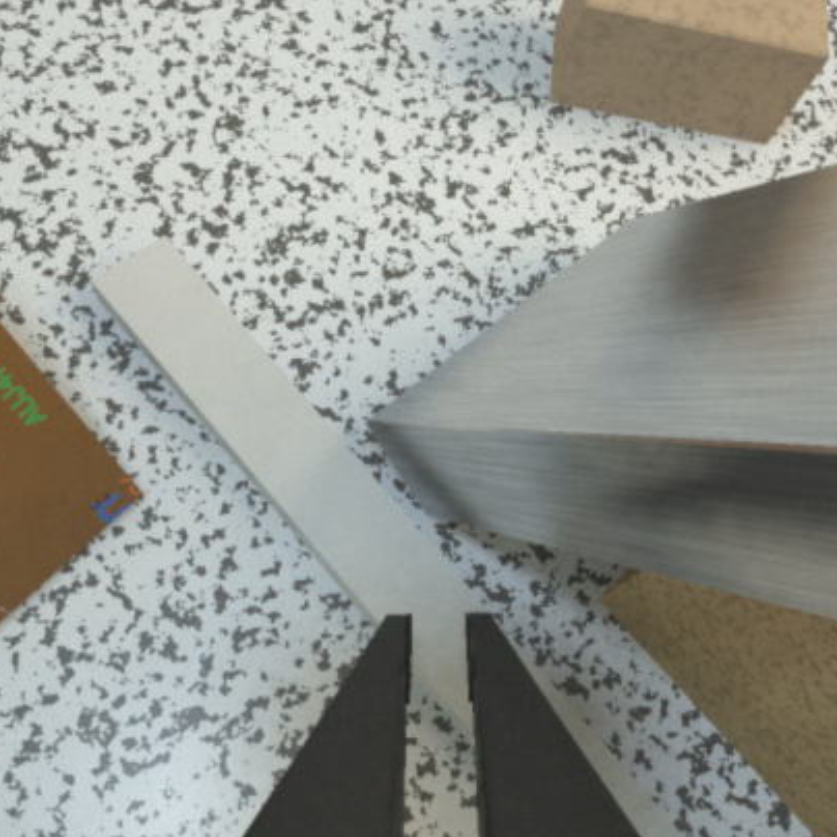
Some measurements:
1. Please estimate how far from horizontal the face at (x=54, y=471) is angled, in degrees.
Around 59 deg.
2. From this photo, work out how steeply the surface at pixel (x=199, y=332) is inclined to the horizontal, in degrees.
Around 0 deg.
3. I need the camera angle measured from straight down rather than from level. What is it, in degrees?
Around 23 deg.
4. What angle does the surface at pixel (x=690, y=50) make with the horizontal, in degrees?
Around 90 deg.
